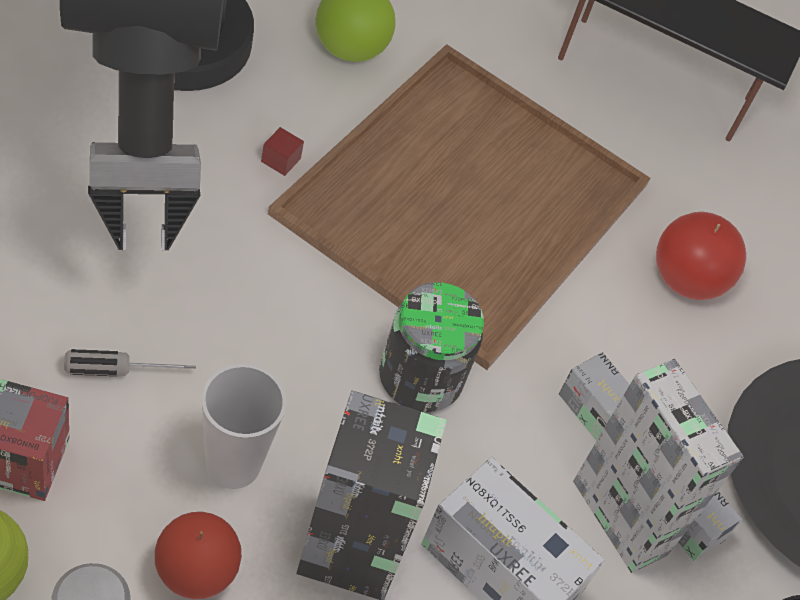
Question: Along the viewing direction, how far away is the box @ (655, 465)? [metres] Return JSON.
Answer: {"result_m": 1.14}

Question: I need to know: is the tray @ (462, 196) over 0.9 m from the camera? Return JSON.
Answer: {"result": true}

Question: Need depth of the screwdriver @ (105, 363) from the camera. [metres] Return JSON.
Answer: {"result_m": 1.23}

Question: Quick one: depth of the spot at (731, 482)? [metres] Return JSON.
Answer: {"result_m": 1.30}

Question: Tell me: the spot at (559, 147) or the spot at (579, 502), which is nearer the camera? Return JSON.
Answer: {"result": "spot at (579, 502)"}

